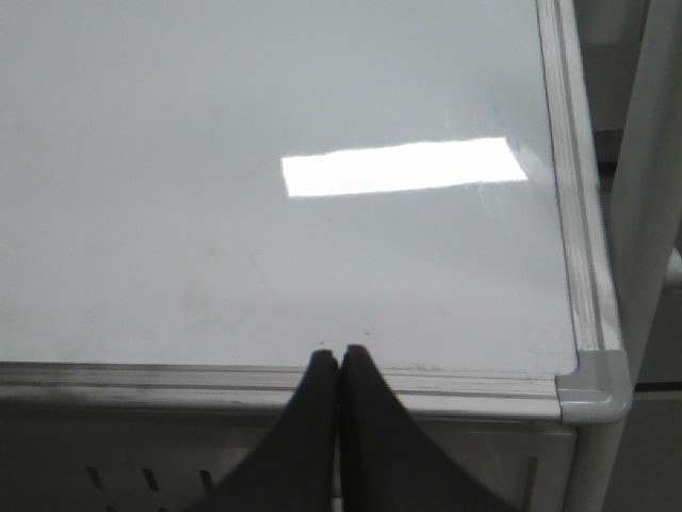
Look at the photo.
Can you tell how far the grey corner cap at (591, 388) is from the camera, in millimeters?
235mm

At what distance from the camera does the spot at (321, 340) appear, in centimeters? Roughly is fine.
25cm

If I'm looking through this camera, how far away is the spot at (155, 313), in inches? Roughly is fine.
10in

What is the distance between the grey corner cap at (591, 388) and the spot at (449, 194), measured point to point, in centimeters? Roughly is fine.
11cm

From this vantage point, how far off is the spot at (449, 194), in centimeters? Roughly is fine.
27cm

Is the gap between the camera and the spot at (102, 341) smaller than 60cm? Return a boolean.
true

